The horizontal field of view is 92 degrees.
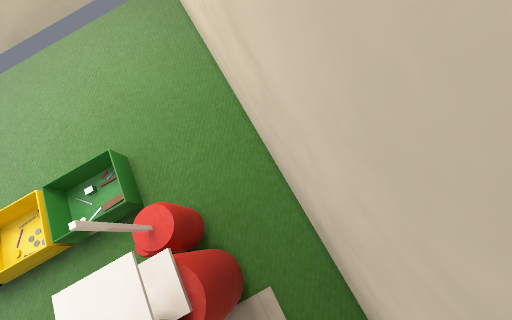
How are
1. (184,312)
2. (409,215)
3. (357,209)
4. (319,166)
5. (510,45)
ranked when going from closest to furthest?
(510,45)
(409,215)
(357,209)
(319,166)
(184,312)

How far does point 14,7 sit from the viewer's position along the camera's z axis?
2554 millimetres

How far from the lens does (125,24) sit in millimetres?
2621

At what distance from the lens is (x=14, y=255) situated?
2.007 m

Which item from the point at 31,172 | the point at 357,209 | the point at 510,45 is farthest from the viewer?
the point at 31,172

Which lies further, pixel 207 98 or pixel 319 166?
pixel 207 98

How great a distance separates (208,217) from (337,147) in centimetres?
164.1

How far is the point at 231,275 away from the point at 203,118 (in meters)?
1.268

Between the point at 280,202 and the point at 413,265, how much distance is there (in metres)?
1.490

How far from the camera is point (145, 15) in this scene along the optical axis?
2.608 m

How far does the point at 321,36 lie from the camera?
22.7cm

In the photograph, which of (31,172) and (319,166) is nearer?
(319,166)

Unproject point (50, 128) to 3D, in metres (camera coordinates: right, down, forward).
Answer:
(-1.989, -0.305, 2.378)

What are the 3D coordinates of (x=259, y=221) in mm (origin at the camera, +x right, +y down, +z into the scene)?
(25, 445, 1780)

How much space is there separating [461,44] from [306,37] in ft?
0.552

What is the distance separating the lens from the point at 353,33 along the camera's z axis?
0.181 metres

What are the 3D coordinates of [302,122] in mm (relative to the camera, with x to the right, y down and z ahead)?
(87, -70, 461)

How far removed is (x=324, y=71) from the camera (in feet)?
0.852

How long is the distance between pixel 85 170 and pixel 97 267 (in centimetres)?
76.8

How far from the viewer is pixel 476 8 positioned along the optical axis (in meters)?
0.099

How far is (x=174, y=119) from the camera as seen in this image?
2163mm

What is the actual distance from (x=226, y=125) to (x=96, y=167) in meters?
1.130

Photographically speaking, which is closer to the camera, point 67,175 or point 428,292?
point 428,292
